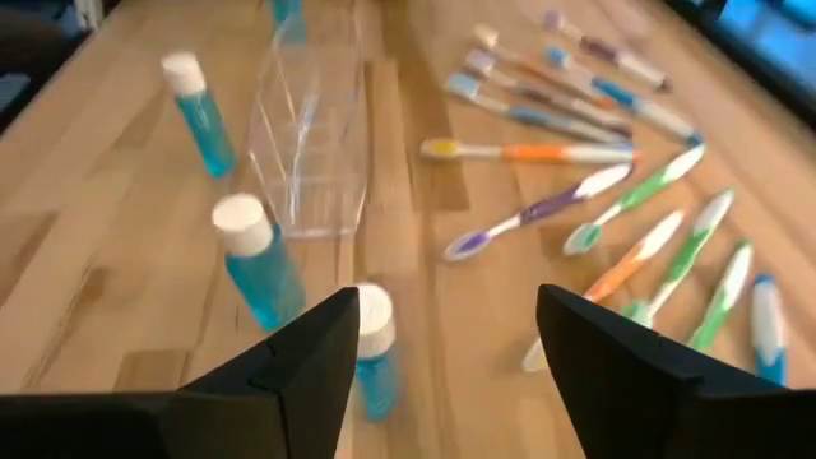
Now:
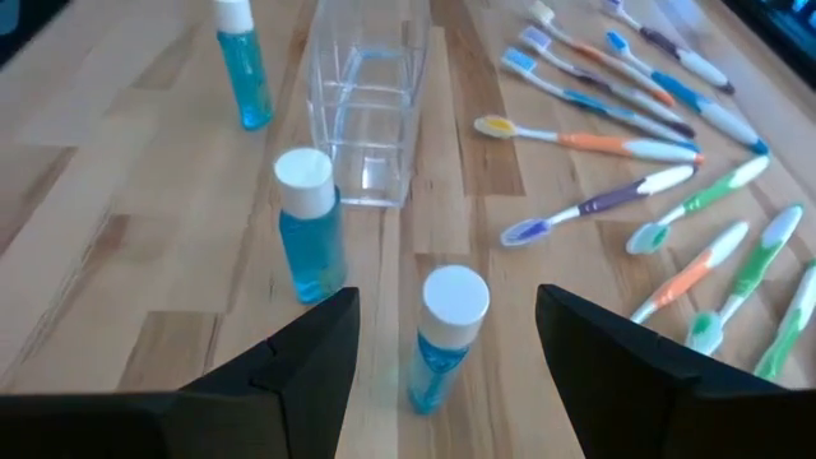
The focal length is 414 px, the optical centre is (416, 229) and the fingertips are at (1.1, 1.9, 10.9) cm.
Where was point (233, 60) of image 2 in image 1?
[192, 118]
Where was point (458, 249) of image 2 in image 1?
[407, 266]
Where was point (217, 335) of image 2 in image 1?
[188, 369]
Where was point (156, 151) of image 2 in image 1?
[132, 205]
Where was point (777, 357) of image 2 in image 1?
[705, 335]
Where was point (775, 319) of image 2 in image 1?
[706, 301]
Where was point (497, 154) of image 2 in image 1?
[445, 173]
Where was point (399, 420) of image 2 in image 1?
[354, 428]
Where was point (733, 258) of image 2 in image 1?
[668, 246]
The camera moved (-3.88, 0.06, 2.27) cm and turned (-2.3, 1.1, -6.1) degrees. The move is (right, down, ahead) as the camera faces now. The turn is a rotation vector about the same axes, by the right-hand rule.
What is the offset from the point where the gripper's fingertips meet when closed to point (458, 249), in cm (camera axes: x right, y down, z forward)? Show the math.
Match in image 1: (407, 266)
Lens distortion: small
Corrected for the turn = (407, 266) rotated by (2.3, -1.1, 6.1) degrees = (396, 248)
Disparity in x = 396 - 458 = -62 px
Pixels from centre = 396 - 416 = -20 px
Depth = (focal length * move right - pixels from centre * move ahead) / disparity = (414 * (-3.88) - (-20) * 2.27) / (-62) = (-1606.32 - (-45.4)) / (-62) = -1560.92 / (-62) = 25.2 cm
Right of the camera = (x - centre x) * depth / focal length = (458 - 416) * 25.2 / 414 = 2.6 cm
Down from the camera = (y - centre y) * depth / focal length = (249 - 229) * 25.2 / 414 = 1.2 cm
From the fingertips = (right, down, depth) - fingertips = (2.6, 1.2, 25.2) - (1.1, 1.9, 10.9) = (1.5, -0.7, 14.3) cm
Would closing now pinch that exact spot? no
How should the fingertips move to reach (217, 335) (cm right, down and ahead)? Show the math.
Match in image 1: (188, 369)
Lens distortion: small
Corrected for the turn = (188, 369) rotated by (2.3, -1.1, 6.1) degrees = (167, 327)
Disparity in x = 167 - 217 = -50 px
Pixels from centre = 167 - 416 = -249 px
Depth = (focal length * move right - pixels from centre * move ahead) / disparity = (414 * (-3.88) - (-249) * 2.27) / (-50) = (-1606.32 - (-565.23)) / (-50) = -1041.09 / (-50) = 20.8 cm
Right of the camera = (x - centre x) * depth / focal length = (217 - 416) * 20.8 / 414 = -10.0 cm
Down from the camera = (y - centre y) * depth / focal length = (335 - 229) * 20.8 / 414 = 5.3 cm
From the fingertips = (right, down, depth) - fingertips = (-10.0, 5.3, 20.8) - (1.1, 1.9, 10.9) = (-11.1, 3.4, 9.9) cm
Would closing now pinch that exact spot? no
